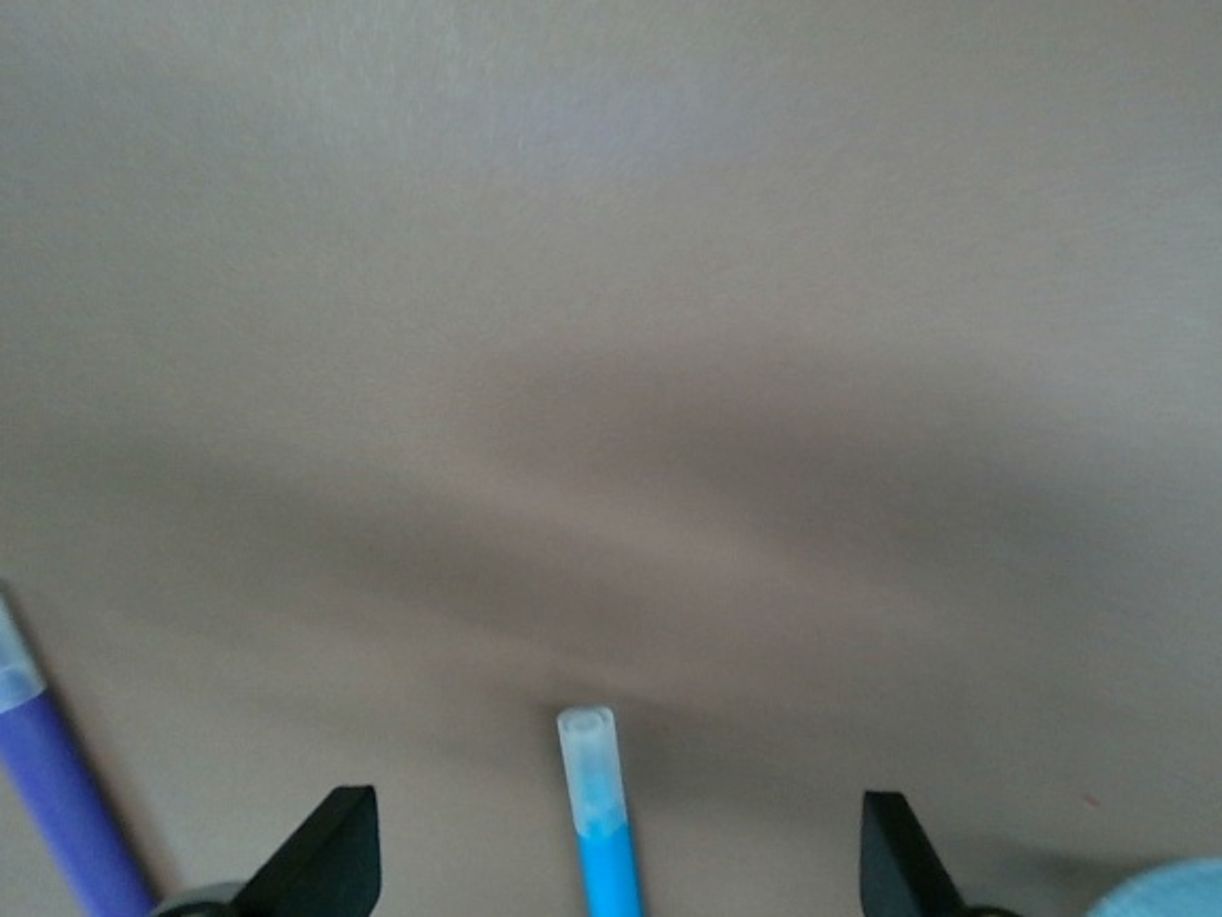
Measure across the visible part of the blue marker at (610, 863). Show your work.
True size ≈ 1.6 cm
Endpoints: (581, 868), (636, 860)
Size in pixels = sqrt((636 - 581)^2 + (868 - 860)^2) = 56 px
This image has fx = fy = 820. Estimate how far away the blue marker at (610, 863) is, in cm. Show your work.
Distance from the camera = focal length * true size / size in pixels = 820 * 1.6 / 56 = 23.4 cm
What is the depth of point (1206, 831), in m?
0.241
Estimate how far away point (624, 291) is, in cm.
19.4
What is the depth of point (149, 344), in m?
0.200
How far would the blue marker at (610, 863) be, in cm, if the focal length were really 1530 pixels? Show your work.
Distance from the camera = focal length * true size / size in pixels = 1530 * 1.6 / 56 = 43.7 cm
